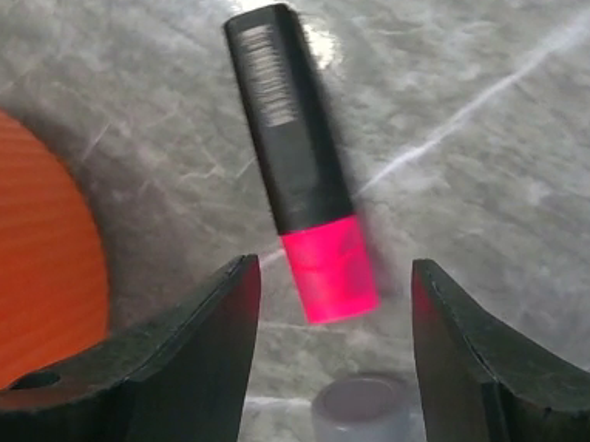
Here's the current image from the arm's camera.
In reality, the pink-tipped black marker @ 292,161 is 2.7cm wide.
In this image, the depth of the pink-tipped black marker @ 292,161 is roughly 19.8cm.
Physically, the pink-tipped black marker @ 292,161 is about 10.6cm in length.
